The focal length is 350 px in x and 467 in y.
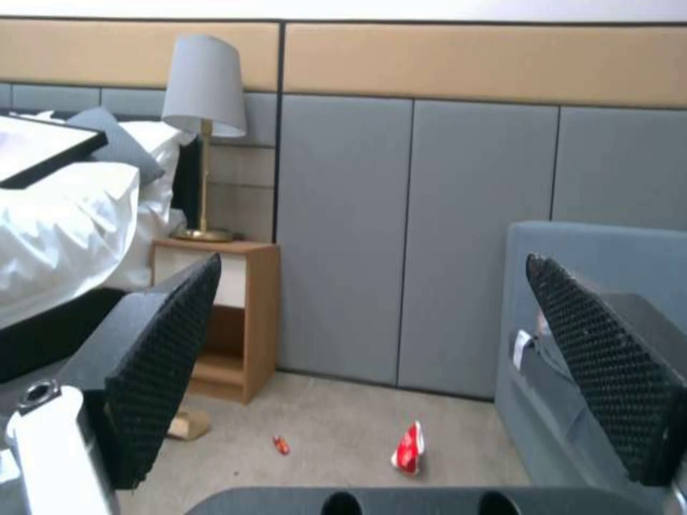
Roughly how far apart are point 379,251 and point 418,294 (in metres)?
0.222

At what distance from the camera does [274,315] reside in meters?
1.590

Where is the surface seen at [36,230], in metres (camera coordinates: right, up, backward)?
(-0.754, 0.051, -0.849)

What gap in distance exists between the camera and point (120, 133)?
130.0 cm

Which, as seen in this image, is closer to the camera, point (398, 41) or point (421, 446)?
point (421, 446)

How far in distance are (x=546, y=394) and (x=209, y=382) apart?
1174mm

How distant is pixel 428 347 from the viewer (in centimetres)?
154.0

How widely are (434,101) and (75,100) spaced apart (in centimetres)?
170.3

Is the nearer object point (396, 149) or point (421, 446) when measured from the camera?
point (421, 446)

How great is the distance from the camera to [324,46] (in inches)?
58.55

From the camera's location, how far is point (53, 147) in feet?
3.448

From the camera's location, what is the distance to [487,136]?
4.600 ft

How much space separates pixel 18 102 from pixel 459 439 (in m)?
2.363

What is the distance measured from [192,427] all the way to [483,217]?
4.046 ft

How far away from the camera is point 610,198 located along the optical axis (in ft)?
4.392

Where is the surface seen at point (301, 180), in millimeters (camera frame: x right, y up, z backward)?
(-187, 260, -1562)

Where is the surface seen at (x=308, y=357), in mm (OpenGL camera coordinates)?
(-163, -355, -1648)

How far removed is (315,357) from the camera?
1.641 meters

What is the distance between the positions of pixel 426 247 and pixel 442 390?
1.597 ft

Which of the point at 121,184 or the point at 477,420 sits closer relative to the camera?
the point at 121,184

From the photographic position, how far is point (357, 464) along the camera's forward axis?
1.060m
